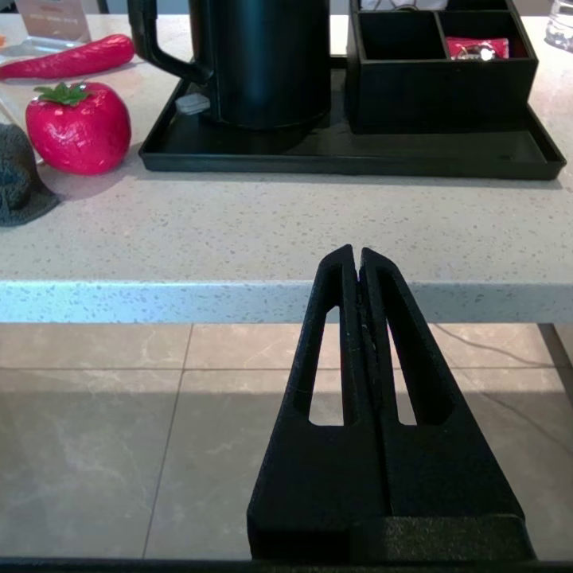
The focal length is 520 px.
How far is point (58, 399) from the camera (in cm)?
139.1
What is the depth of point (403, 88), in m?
0.491
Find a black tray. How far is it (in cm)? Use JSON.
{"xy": [508, 150], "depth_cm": 48.1}
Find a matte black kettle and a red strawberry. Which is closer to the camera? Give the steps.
Matte black kettle: pixel (260, 38), depth ≈ 45.4 cm
Red strawberry: pixel (76, 116), depth ≈ 39.5 cm
Comparison: 39.5 < 45.4
Closer to the camera: red strawberry
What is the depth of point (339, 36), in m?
0.705
